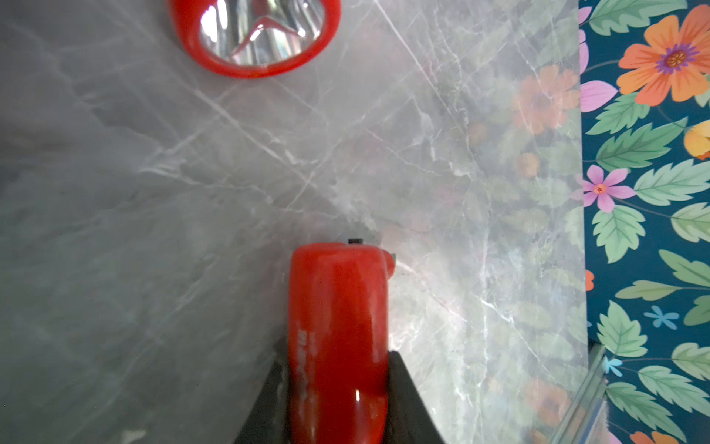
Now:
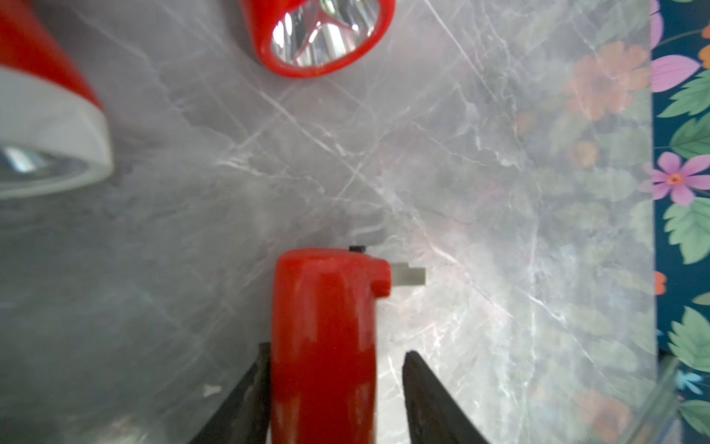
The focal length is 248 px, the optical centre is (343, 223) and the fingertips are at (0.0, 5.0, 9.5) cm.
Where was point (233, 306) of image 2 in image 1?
[161, 335]
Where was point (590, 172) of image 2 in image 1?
[532, 181]
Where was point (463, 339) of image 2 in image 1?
[420, 347]
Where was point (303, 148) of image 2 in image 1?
[247, 155]
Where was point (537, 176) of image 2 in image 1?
[487, 186]
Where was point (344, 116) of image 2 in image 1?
[295, 122]
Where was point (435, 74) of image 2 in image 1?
[390, 83]
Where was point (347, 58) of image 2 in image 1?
[295, 60]
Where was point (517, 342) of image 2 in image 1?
[471, 345]
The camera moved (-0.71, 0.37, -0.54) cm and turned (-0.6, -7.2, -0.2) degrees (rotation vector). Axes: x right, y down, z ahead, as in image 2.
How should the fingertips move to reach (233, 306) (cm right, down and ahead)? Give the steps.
Match in image 1: (161, 335)
Lens distortion: small
With the camera's turn undone = (161, 335) rotated by (0.6, 7.2, 0.2) degrees = (205, 323)
Parallax in x = 205 - 233 = -28 px
Pixels from centre = 205 - 343 = -138 px
Depth = (focal length × move right - pixels from centre × move ahead) / parallax = (248 × (-0.71) - (-138) × (-0.54)) / (-28) = (-176.08 - 74.52) / (-28) = -250.6 / (-28) = 8.9 cm
Right of the camera ≈ -3.9 cm
Down from the camera ≈ 2.8 cm
Offset = (right, down, depth) - fingertips = (-3.9, 2.8, 8.9) - (0.0, 5.0, 9.5) = (-3.9, -2.2, -0.6) cm
Is that point where the fingertips would close? no
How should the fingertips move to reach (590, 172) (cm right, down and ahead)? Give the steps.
Match in image 1: (532, 181)
Lens distortion: small
With the camera's turn undone = (532, 181) rotated by (0.6, 7.2, 0.2) degrees = (587, 174)
Parallax in x = 587 - 590 = -3 px, too small to triangulate
Depth by eye ≈ 20.5 cm
Right of the camera ≈ 20.4 cm
Down from the camera ≈ -4.0 cm
Offset = (right, down, depth) - fingertips = (20.4, -4.0, 20.5) - (0.0, 5.0, 9.5) = (20.4, -9.0, 11.0) cm
Is that point where the fingertips would close? no
